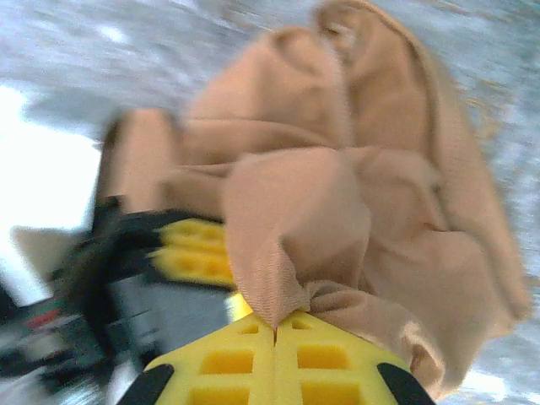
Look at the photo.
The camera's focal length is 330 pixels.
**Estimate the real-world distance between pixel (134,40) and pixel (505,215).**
11.6 inches

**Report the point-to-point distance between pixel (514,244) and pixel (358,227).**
3.8 inches

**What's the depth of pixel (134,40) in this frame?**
10.8 inches

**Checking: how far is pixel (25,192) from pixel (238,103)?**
4.7 inches

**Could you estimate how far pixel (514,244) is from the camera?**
6.3 inches

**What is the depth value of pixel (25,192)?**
4.3 inches

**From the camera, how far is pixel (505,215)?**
6.4 inches

